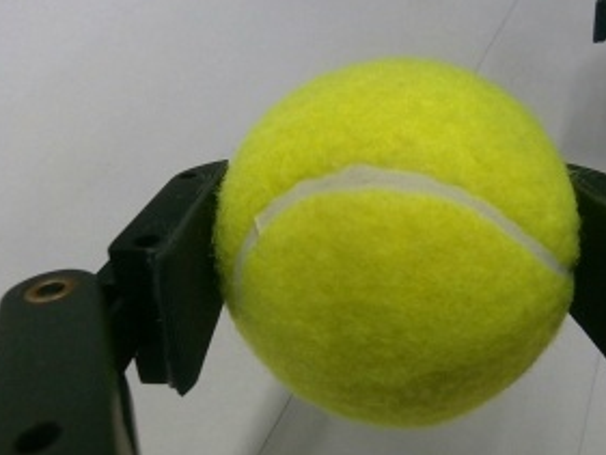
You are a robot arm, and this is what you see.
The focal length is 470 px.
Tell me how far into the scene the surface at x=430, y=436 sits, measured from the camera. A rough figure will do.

~6 in

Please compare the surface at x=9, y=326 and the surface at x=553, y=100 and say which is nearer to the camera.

The surface at x=9, y=326

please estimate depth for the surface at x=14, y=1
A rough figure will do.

~10 in

